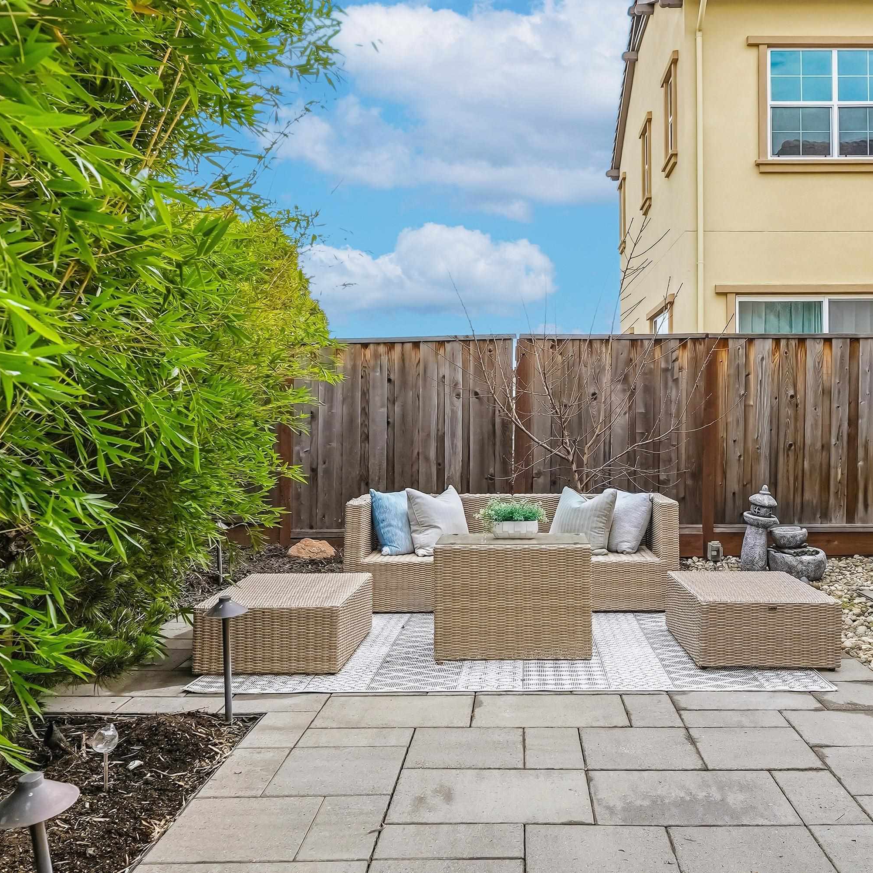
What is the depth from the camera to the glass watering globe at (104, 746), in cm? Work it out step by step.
Opposite edges: (91, 737), (107, 790)
True size across the view ≈ 17.3 cm
Size in the image = sqrt((107 - 91)^2 + (790 - 737)^2) = 55 px
Focal length ≈ 870 px
Depth = focal length * true size / size in the image = 870 * 17.3 / 55 = 273.7 cm
